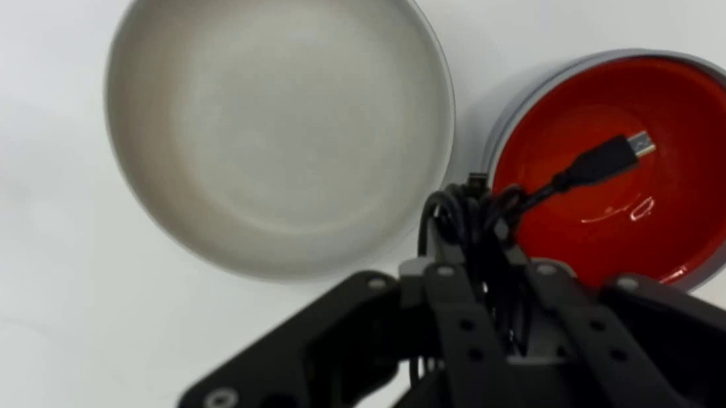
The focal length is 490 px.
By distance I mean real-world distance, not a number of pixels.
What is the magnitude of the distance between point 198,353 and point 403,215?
0.230m

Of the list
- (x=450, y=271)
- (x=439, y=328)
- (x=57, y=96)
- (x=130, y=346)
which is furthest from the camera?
(x=130, y=346)

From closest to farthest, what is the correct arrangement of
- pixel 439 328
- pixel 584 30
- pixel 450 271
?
pixel 439 328 → pixel 450 271 → pixel 584 30

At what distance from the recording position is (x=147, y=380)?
44.6cm

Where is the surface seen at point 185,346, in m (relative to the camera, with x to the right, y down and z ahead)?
(-0.155, 0.125, 0.433)

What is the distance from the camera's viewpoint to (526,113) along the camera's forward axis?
287 millimetres

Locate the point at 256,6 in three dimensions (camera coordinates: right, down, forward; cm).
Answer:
(-7.1, -13.2, 32.6)

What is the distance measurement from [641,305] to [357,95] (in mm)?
263

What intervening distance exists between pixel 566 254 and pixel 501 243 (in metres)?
0.223

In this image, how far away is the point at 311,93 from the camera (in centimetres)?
34.6

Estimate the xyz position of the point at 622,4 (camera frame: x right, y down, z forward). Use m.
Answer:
(0.181, -0.139, 0.329)

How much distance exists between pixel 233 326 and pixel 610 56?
35.1cm

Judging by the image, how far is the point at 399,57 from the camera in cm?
32.7

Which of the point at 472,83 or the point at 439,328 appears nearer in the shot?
the point at 439,328

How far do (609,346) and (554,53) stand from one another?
300 millimetres

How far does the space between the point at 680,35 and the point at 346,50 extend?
9.36 inches

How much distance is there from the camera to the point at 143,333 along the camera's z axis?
430 millimetres

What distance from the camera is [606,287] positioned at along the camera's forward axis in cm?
11.9

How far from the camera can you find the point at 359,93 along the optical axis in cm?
34.4

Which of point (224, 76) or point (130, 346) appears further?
point (130, 346)

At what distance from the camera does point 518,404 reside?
74mm

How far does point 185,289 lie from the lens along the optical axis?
16.31 inches

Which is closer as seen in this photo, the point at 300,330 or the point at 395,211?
the point at 300,330
